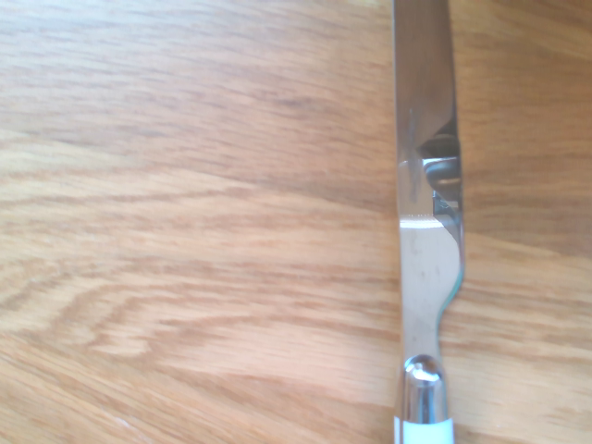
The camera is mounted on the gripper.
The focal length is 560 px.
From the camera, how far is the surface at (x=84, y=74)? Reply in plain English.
The depth is 143 mm.
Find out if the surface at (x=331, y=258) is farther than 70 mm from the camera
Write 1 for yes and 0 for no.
1
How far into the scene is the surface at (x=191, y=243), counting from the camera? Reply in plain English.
Its depth is about 145 mm.
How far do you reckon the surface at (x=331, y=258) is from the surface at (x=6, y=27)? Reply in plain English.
Close to 101 mm.
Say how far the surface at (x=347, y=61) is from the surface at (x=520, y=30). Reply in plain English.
44 mm
